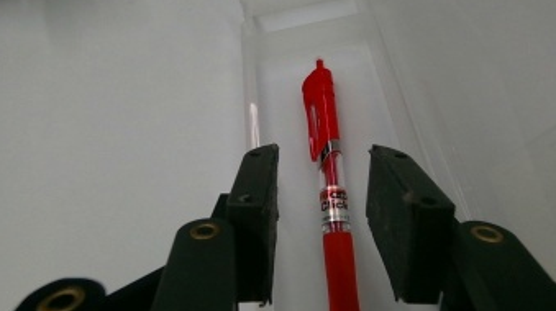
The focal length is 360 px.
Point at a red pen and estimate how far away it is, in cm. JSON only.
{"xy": [319, 87], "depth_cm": 17.7}
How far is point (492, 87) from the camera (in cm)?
17.5
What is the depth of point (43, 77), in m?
0.24
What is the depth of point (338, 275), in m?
0.13
